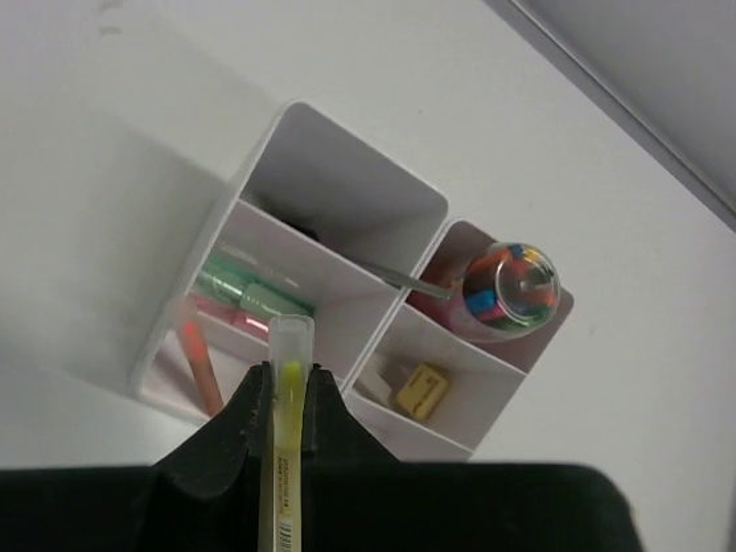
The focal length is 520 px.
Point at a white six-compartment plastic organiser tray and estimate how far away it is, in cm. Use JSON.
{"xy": [315, 177], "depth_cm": 28.0}
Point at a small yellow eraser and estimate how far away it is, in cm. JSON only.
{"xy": [426, 388], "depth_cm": 34.2}
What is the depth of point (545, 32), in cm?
52.0
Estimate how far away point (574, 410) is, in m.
0.470
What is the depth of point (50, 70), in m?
0.307
